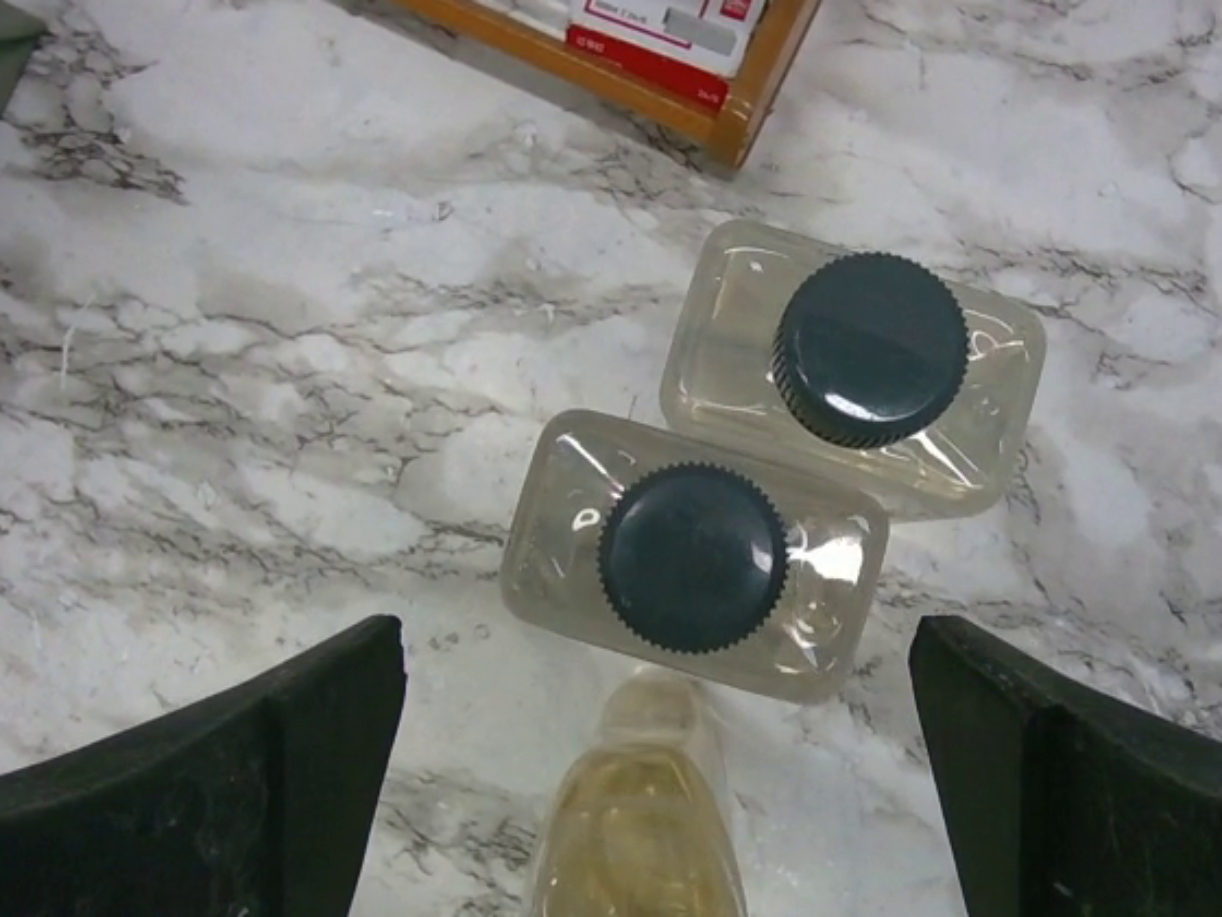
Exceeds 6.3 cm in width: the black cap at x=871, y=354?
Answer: no
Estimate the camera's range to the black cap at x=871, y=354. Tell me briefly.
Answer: It's roughly 15.6 cm from the lens.
